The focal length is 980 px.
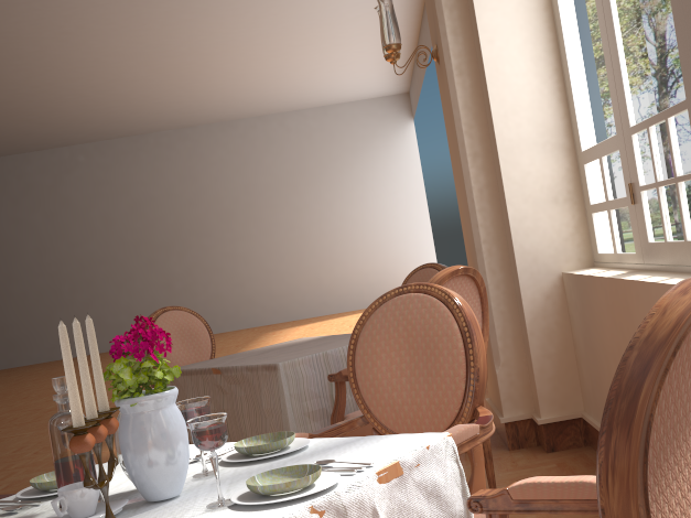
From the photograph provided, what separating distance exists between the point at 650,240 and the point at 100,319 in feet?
55.2

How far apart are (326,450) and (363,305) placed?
56.4 feet

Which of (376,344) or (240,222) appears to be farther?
(240,222)

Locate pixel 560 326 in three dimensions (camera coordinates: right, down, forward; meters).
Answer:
(0.97, 0.31, 4.36)

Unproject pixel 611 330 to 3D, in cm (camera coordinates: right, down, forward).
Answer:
(98, 26, 354)

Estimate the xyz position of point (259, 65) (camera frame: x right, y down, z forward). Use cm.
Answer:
(-124, -282, 1442)

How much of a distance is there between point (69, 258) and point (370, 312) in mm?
17516

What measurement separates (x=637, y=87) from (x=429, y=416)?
1530 millimetres

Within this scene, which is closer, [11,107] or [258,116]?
[11,107]

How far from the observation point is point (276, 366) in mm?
3670

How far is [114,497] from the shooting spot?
5.66ft

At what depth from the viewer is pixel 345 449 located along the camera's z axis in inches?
70.2

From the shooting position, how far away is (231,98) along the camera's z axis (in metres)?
16.8

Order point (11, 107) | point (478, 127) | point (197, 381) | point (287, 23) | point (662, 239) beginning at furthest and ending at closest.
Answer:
point (11, 107) > point (287, 23) > point (478, 127) > point (197, 381) > point (662, 239)

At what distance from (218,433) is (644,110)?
2238 millimetres

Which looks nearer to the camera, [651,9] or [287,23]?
[651,9]

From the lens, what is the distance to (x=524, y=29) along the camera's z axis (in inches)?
171

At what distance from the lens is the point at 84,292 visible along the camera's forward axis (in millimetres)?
19183

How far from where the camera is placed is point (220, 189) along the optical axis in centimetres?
1907

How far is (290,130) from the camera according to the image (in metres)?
19.0

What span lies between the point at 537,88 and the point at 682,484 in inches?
134

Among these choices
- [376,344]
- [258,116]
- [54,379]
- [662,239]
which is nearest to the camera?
[54,379]

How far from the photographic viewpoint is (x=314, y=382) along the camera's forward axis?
3.75 meters
